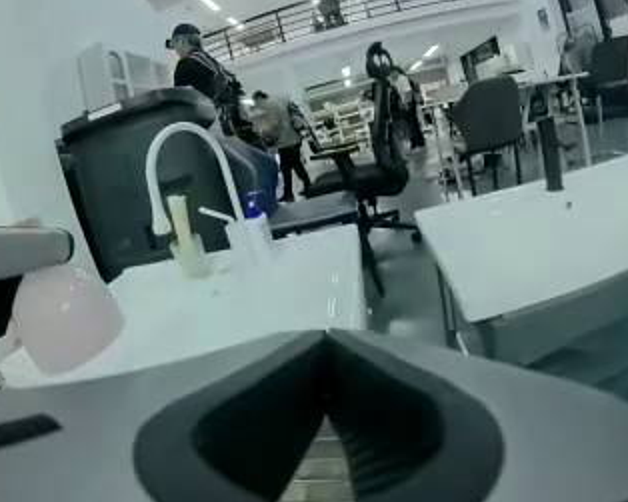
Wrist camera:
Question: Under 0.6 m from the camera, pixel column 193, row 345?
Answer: yes

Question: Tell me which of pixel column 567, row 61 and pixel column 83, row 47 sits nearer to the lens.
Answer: pixel column 83, row 47

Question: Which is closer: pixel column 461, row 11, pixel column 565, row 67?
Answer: pixel column 565, row 67

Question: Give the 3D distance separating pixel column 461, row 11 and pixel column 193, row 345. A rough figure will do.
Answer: 6.5 m

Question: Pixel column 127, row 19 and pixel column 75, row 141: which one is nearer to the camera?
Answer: pixel column 75, row 141

